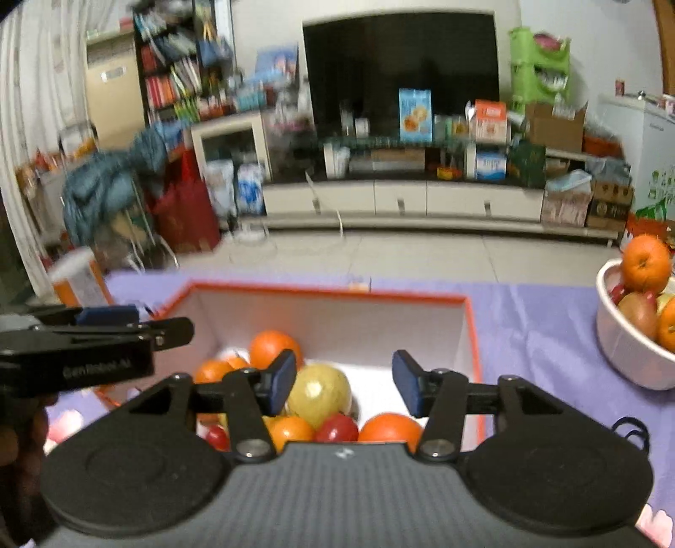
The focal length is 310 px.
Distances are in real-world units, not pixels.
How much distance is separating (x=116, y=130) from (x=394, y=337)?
2.406 metres

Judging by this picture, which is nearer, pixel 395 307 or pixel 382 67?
pixel 395 307

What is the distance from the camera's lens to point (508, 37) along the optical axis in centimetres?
125.7

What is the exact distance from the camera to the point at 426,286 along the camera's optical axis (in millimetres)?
451

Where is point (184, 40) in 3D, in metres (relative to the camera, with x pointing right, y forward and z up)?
(-1.076, 1.394, 1.571)

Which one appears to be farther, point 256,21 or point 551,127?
point 256,21

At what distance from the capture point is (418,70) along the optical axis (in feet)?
4.285

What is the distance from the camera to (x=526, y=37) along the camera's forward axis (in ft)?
3.494

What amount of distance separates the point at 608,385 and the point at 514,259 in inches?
43.86

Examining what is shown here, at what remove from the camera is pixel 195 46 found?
1.418m

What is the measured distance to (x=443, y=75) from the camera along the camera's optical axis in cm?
128.8

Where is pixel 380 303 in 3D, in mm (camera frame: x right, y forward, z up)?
(27, 276, -21)

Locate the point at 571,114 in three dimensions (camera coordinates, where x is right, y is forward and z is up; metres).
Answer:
(1.076, 1.077, 0.803)

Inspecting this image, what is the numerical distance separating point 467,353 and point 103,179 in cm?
143.5

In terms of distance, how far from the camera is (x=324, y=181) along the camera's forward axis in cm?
144.0

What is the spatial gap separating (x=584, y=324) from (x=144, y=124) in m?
2.611

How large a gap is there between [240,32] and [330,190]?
4.781 ft

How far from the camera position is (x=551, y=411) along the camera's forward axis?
0.065 meters

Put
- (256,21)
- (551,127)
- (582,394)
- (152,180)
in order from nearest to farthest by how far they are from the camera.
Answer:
(582,394)
(551,127)
(152,180)
(256,21)

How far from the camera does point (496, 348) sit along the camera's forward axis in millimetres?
328

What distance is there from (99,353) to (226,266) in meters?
1.410

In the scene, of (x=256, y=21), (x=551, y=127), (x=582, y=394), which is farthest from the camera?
(x=256, y=21)

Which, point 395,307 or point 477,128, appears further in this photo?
point 477,128
